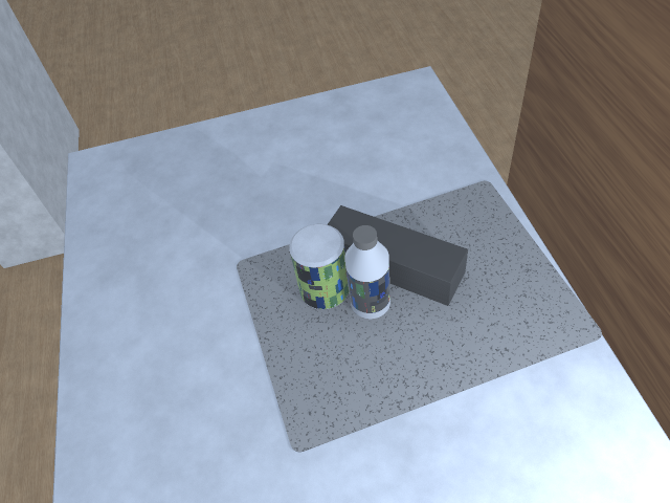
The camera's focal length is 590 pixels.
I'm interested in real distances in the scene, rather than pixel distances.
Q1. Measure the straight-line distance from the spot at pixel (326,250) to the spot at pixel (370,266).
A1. 6.7 centimetres

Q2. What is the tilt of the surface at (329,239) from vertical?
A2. 90°

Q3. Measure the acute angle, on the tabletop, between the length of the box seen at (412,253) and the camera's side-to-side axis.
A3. 29°

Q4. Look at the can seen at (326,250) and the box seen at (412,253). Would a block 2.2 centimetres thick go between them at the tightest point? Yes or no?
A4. No

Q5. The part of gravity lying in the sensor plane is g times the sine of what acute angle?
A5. 39°

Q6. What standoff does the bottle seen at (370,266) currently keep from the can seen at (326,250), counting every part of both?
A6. 0.5 centimetres

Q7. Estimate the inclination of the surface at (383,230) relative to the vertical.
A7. 90°

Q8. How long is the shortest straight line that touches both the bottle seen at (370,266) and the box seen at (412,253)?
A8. 1.1 centimetres

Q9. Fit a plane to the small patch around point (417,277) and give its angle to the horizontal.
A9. 89°

